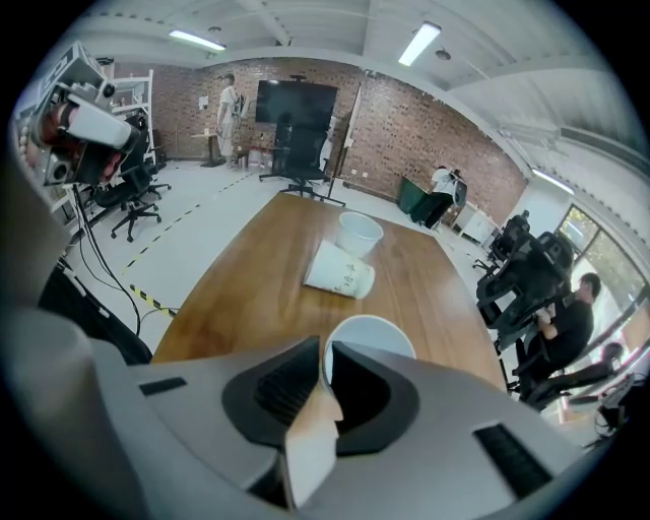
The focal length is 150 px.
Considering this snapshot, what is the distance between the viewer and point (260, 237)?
11.74 inches

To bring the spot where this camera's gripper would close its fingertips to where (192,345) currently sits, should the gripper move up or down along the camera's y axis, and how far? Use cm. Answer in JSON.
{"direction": "down", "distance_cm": 5.1}

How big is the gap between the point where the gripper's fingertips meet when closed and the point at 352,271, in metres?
0.11

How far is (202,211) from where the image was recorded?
4.972ft

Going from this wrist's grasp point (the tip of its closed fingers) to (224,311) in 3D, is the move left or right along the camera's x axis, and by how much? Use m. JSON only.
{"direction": "left", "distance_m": 0.123}

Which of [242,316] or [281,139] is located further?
[281,139]

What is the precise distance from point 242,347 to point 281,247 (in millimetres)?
187

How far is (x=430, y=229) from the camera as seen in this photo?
8.759ft

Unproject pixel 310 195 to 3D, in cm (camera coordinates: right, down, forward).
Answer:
(-20.8, -99.9, 235.5)

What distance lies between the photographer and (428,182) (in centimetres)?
282.7

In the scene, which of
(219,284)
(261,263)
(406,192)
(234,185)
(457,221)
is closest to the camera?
(219,284)

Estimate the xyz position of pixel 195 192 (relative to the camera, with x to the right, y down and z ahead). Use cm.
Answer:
(-192.1, -98.5, 181.4)

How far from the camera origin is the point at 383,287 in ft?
0.89

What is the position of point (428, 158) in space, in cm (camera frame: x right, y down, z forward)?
(220.0, -207.8, 252.4)

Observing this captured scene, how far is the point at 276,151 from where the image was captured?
2.56 meters

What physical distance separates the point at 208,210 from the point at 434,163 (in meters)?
4.13

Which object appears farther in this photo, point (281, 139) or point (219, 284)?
point (281, 139)

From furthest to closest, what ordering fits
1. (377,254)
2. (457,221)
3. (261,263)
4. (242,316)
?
(457,221) → (377,254) → (261,263) → (242,316)

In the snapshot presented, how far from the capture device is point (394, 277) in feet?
0.97

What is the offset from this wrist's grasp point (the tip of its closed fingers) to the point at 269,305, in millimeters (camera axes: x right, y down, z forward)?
(-67, 13, 94)

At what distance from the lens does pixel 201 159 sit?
299.9cm

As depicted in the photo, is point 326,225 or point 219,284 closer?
point 219,284

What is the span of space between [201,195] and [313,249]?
243.4cm

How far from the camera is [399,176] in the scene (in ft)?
9.43

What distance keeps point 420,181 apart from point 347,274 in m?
3.81

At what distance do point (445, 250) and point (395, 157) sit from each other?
2064mm

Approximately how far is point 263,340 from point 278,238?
0.20m
